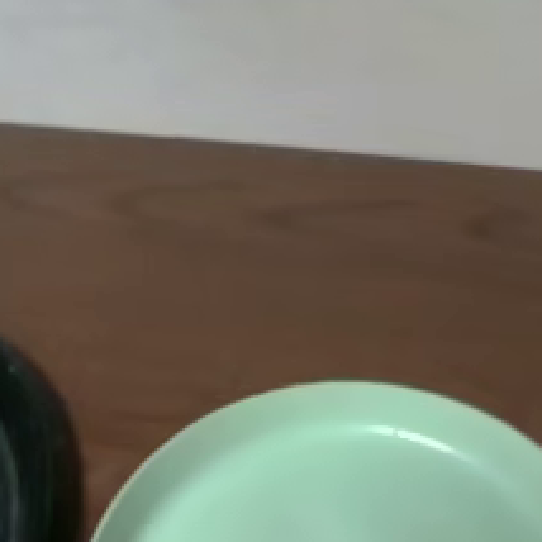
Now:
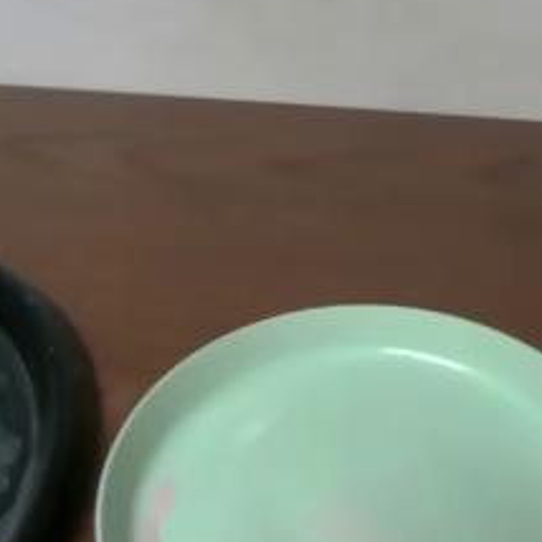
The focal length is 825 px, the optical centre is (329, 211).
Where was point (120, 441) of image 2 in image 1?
[103, 526]
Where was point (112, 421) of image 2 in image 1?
[95, 502]
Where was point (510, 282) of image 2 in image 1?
[498, 348]
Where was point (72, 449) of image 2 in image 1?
[53, 531]
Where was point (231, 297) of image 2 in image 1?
[218, 361]
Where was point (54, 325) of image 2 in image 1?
[38, 393]
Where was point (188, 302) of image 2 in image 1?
[174, 366]
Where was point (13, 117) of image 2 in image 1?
[2, 157]
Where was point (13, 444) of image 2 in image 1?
out of view
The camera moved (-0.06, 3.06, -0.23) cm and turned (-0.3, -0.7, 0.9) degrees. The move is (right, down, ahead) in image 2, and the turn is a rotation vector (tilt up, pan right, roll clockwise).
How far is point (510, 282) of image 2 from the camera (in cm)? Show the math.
Same point in image 1: (498, 348)
Lens distortion: small
Without the rotation = (498, 348) rotated by (0.3, 0.7, -0.9) degrees = (510, 341)
Shift in y = 341 - 282 = 59 px
Pixels from centre = 341 - 211 = 130 px
Depth = (focal length * move down - pixels from centre * move ahead) / shift = (825 * 3.06 - 130 * (-0.23)) / 59 = (2524.5 - (-29.9)) / 59 = 2554.4 / 59 = 43.3 cm
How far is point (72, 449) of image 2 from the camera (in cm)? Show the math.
Same point in image 1: (53, 531)
Lens distortion: small
Without the rotation = (53, 531) rotated by (0.3, 0.7, -0.9) degrees = (70, 529)
Shift in y = 529 - 449 = 80 px
Pixels from centre = 529 - 211 = 318 px
Depth = (focal length * move down - pixels from centre * move ahead) / shift = (825 * 3.06 - 318 * (-0.23)) / 80 = (2524.5 - (-73.14)) / 80 = 2597.64 / 80 = 32.5 cm
